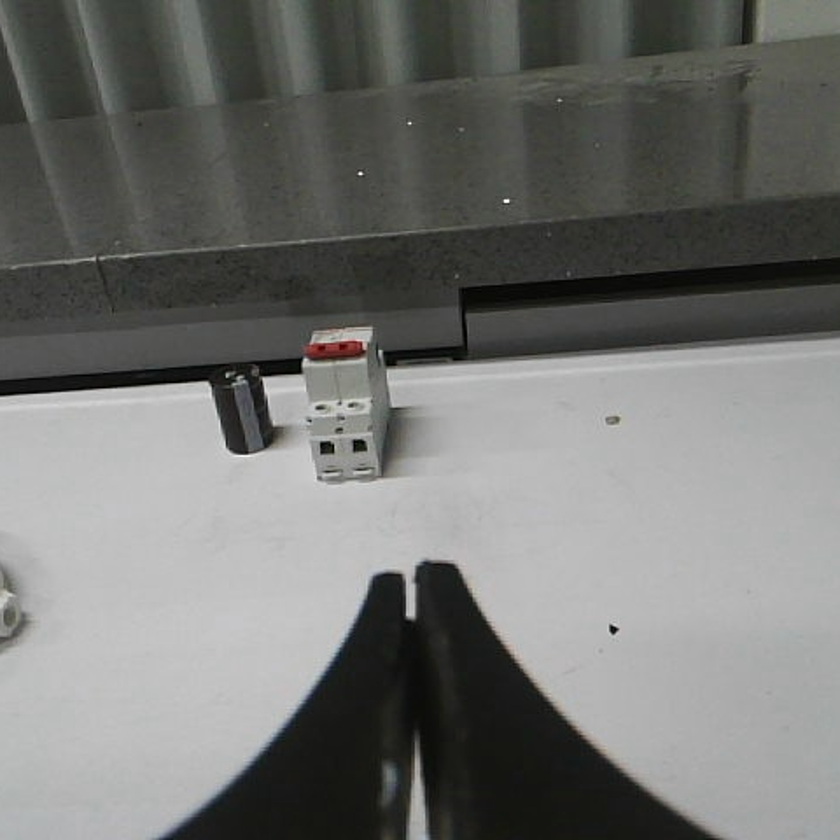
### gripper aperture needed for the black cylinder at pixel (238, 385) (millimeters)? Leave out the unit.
28

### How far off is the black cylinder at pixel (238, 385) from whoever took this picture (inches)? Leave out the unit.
19.1

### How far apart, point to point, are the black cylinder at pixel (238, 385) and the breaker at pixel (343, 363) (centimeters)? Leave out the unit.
7.1

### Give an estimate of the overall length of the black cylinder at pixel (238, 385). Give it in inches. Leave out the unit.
2.0

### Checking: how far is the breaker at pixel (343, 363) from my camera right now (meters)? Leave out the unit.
0.451

